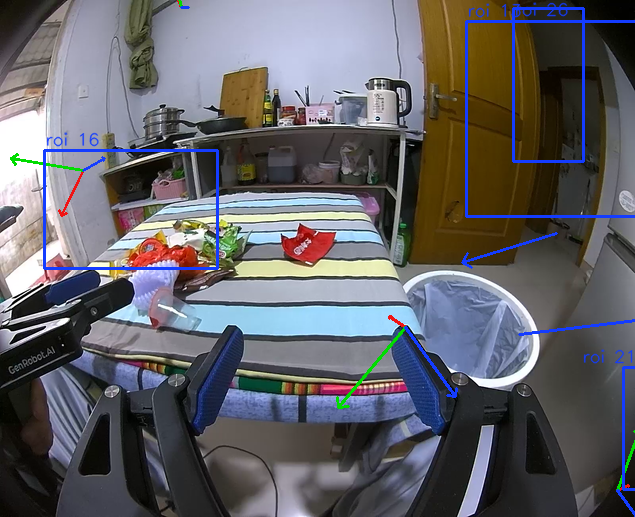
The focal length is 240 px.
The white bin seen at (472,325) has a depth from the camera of 39.6 cm.
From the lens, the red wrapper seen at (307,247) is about 37.7 cm away.
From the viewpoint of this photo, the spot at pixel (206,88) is 120.0 cm away.
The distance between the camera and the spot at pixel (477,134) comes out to 92.3 cm.
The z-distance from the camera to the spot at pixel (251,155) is 132.4 cm.
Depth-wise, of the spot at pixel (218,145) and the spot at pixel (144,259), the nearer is the spot at pixel (144,259).
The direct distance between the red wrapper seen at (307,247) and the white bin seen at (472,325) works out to 34.9 cm.
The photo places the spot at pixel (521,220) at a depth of 114.6 cm.
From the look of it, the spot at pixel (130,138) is 119.0 cm from the camera.
